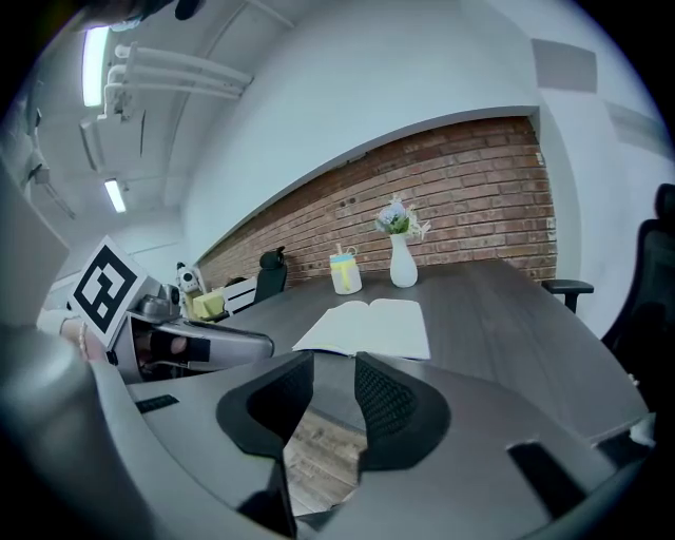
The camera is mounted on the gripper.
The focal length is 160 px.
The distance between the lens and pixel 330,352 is 12.4 in.
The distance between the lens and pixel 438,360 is 8.6 in.
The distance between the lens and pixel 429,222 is 27.4 in.
